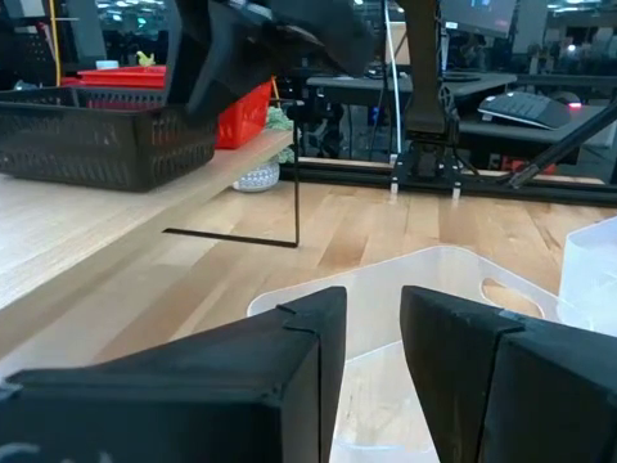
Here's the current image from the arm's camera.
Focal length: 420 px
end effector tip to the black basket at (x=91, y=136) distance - 22.4 cm
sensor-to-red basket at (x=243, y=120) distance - 38.2 cm
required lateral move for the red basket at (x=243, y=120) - left
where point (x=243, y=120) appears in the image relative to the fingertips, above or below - above
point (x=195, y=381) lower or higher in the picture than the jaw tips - lower
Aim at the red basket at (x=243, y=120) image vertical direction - up
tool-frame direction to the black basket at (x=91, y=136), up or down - up
